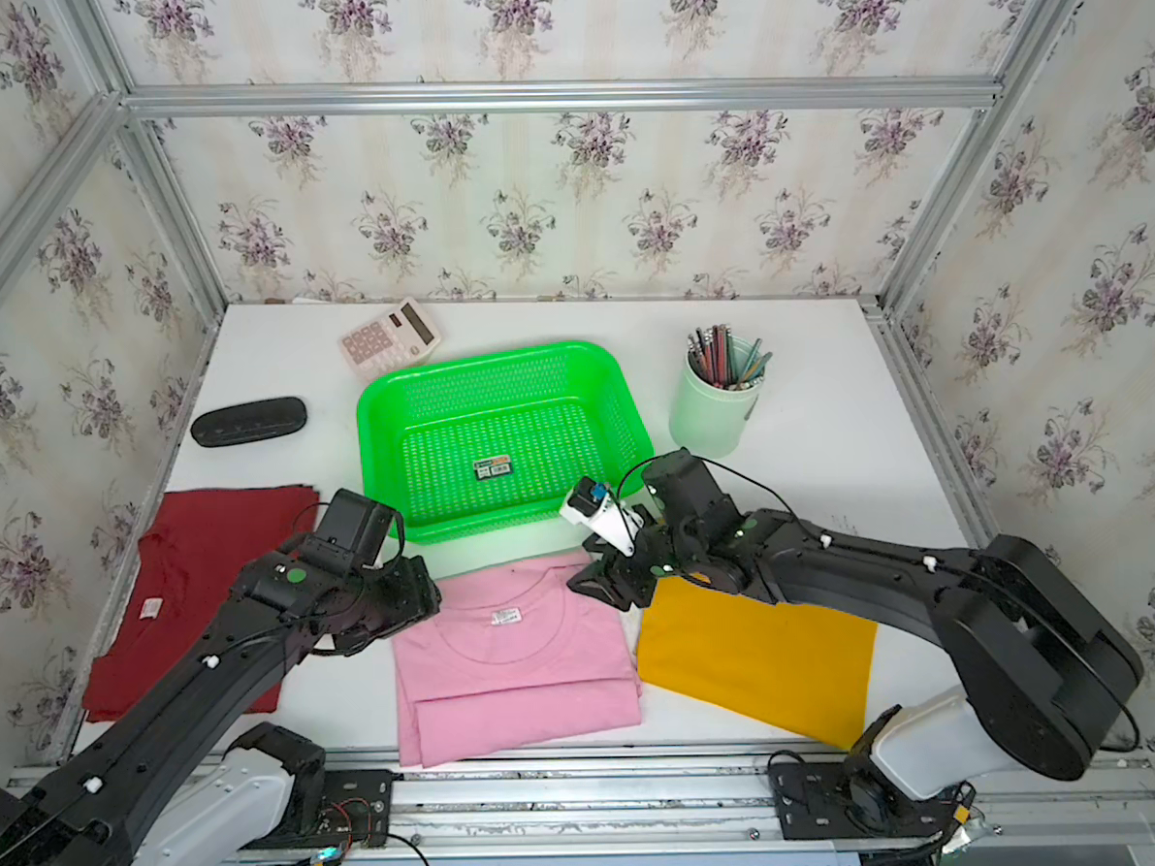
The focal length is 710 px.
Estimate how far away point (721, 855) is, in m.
0.73
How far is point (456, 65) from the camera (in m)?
0.97
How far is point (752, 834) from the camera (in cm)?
73.7
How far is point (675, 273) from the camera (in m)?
1.24
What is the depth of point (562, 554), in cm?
92.7
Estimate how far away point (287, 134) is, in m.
1.04
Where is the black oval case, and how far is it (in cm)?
(253, 419), 103.7 cm
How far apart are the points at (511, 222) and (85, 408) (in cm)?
66.7
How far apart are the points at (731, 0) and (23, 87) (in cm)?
85.3
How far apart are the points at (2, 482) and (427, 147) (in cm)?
68.3
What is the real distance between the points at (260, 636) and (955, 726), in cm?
52.8
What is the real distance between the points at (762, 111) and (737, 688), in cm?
77.9
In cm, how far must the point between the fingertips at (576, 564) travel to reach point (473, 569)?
14.4
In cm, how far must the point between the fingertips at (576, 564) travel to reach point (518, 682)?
14.8
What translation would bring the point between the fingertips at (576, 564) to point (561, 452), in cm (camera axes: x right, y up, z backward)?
-1.2, 11.5, -17.8
